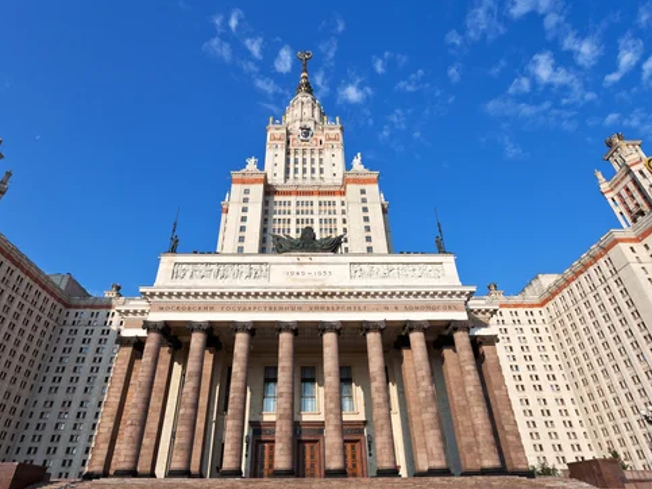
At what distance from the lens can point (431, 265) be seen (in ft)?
106

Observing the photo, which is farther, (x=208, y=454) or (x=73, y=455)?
(x=73, y=455)

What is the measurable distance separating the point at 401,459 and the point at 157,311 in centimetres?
1992

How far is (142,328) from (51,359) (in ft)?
164

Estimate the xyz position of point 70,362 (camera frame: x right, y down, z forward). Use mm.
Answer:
(-42362, 19635, 65454)

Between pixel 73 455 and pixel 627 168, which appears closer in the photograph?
pixel 73 455

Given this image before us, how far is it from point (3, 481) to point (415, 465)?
22364 millimetres

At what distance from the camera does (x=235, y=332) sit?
28.1 meters

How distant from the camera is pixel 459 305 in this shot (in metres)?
29.7

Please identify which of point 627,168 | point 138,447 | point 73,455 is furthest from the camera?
point 627,168

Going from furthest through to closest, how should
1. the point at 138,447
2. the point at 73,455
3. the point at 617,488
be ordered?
1. the point at 73,455
2. the point at 138,447
3. the point at 617,488

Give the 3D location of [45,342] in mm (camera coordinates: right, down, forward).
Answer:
(-46736, 16322, 65383)

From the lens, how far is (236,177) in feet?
257

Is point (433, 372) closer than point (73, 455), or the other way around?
point (433, 372)

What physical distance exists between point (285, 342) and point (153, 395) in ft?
31.4

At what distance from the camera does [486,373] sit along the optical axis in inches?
1192

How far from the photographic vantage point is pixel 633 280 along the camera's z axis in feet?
191

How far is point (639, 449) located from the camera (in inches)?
2246

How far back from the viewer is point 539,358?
238ft

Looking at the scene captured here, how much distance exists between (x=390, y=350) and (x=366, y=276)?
662cm

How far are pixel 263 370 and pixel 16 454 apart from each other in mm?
51706

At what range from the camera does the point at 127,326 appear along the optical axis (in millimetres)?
29574

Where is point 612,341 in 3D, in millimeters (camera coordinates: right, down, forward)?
(41300, 14038, 61903)
